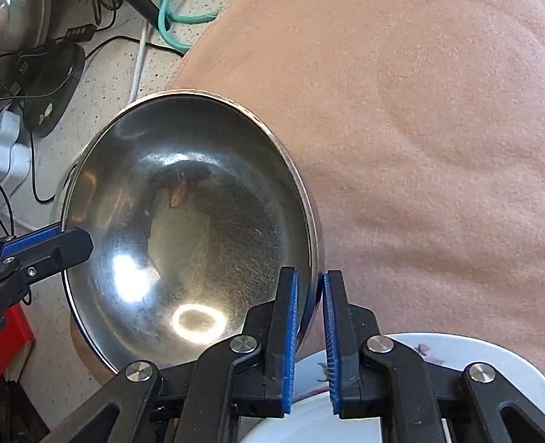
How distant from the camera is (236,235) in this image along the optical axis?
0.154m

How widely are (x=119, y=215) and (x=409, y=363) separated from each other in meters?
0.156

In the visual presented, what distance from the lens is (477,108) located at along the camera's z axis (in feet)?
0.511

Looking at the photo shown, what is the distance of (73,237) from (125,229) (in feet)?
0.097

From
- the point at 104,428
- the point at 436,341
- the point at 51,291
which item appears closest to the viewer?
the point at 104,428

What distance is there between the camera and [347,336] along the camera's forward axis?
0.083 metres

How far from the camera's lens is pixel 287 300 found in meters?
0.100

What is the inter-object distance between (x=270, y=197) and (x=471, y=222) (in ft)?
0.352

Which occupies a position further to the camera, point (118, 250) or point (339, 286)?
point (118, 250)

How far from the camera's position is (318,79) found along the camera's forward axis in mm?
191

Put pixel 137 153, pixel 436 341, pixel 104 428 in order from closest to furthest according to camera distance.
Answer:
pixel 104 428
pixel 436 341
pixel 137 153

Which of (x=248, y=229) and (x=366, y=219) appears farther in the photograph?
(x=366, y=219)

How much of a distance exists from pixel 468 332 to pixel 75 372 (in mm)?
387

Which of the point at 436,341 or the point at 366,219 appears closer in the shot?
the point at 436,341

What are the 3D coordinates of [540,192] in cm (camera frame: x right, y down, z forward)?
(14.7, -1.3, 14.0)

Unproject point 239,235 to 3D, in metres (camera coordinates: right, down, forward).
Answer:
(-0.015, 0.006, 0.153)

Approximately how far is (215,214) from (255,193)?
0.077 ft

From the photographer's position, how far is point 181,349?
157mm

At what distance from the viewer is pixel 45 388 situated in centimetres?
33.8

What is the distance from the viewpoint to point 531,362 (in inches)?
5.38

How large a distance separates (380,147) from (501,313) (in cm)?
11.8

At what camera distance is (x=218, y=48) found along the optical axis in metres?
0.215

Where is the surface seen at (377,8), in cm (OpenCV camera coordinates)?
(6.7, -13.9, 17.9)
